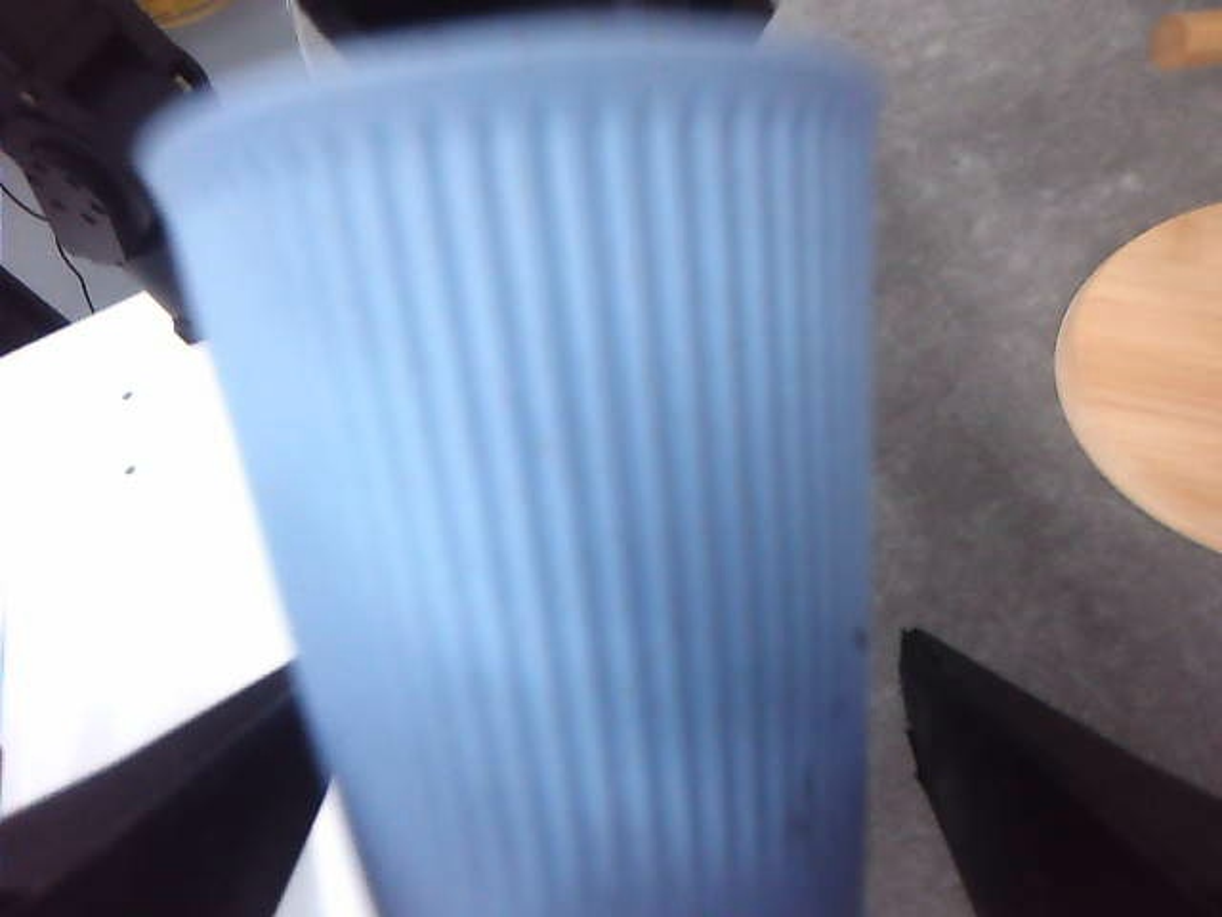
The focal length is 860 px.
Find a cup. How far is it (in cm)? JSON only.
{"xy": [554, 497], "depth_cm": 6.8}
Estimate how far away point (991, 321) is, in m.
0.327
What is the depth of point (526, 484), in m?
0.067
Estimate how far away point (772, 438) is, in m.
0.073
